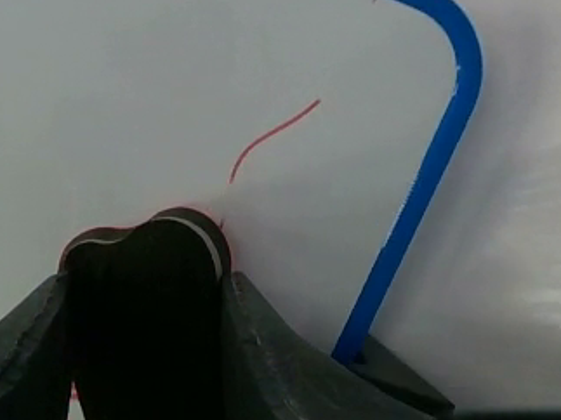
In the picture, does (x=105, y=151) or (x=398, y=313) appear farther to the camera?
(x=398, y=313)

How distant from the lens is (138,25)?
14.5 cm

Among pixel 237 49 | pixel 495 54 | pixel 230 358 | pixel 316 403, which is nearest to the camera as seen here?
pixel 316 403

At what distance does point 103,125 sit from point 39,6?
0.029m

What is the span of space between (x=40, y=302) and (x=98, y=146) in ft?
0.142

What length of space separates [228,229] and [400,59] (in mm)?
53

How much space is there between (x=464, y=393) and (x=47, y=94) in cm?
11.8

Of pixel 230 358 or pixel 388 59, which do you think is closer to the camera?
pixel 230 358

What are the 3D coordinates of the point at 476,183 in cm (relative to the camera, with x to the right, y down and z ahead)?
(4.7, -0.7, 17.6)

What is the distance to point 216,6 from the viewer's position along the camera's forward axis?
0.146 metres

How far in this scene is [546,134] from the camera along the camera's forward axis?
0.167m

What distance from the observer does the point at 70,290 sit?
0.442ft

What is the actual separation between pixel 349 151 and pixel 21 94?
0.074 meters

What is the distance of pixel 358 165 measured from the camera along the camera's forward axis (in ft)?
0.521

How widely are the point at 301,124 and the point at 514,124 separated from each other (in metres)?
0.053

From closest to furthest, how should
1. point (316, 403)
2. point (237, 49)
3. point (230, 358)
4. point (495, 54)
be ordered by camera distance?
point (316, 403)
point (230, 358)
point (237, 49)
point (495, 54)

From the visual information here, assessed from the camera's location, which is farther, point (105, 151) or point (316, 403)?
point (105, 151)

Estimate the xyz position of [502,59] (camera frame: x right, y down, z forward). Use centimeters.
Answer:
(5.4, -3.7, 17.7)

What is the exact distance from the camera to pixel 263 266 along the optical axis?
161 mm

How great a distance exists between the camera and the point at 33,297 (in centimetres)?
12.3

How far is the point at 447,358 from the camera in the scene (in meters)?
0.173

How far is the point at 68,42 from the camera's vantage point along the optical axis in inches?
5.64

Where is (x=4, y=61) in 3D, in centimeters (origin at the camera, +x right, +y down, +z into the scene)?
(-6.0, -3.2, 14.2)
